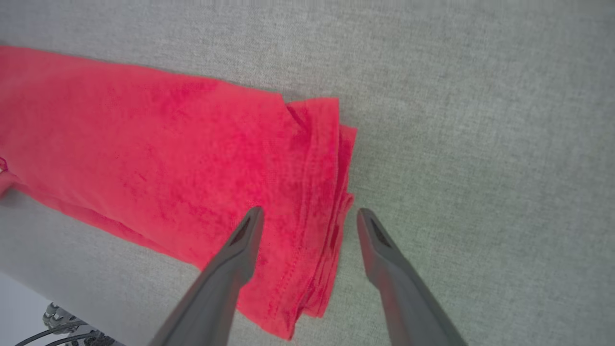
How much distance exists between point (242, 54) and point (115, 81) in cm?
9.2

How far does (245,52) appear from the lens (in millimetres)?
150

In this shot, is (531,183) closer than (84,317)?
Yes

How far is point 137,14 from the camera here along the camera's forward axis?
165 mm

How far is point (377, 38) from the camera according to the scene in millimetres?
137

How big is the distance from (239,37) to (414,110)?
0.117 meters

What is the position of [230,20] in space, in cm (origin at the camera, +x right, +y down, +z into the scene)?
(-5.0, -9.8, 15.2)

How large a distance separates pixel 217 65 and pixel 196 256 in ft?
0.413

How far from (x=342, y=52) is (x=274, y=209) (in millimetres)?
101

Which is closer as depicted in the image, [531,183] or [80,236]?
[531,183]

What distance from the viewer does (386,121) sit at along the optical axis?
0.138 metres

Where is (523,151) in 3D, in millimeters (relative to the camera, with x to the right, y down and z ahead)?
(118, -12, 126)

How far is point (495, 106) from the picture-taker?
5.05 inches

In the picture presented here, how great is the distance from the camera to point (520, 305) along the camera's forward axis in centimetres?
12.9

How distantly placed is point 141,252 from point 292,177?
0.140m

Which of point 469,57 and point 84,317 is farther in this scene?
point 84,317

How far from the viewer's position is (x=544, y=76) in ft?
0.408

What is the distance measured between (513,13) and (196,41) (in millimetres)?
192

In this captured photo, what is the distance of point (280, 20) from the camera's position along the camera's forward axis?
146 mm

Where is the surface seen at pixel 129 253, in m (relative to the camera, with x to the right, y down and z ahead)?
(-0.138, 0.063, 0.181)

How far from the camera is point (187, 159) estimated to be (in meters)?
0.153
